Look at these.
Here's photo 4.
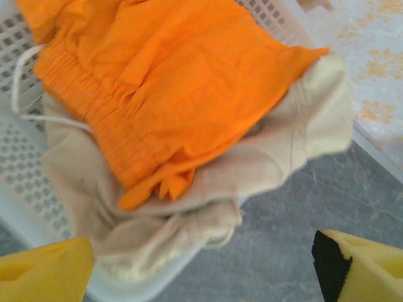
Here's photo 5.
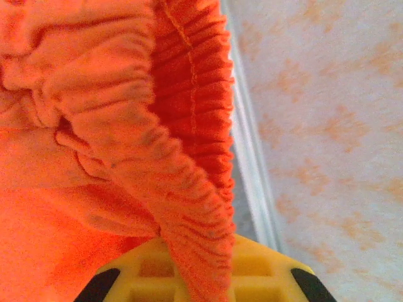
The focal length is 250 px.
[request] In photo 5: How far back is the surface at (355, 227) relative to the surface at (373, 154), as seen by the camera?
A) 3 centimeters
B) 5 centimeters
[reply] B
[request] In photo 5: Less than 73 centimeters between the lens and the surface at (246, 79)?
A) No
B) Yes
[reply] B
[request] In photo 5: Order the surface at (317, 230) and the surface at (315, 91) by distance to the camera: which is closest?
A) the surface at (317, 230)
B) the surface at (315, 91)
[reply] B
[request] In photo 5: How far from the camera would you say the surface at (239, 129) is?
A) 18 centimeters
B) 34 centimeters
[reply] B
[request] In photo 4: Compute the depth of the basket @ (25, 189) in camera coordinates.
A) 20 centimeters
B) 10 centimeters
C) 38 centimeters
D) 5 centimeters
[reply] A
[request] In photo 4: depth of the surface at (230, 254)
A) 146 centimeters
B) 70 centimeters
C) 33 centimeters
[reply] C
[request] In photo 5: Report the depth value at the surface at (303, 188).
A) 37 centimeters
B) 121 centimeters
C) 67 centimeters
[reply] A
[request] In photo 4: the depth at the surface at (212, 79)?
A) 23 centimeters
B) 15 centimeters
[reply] A
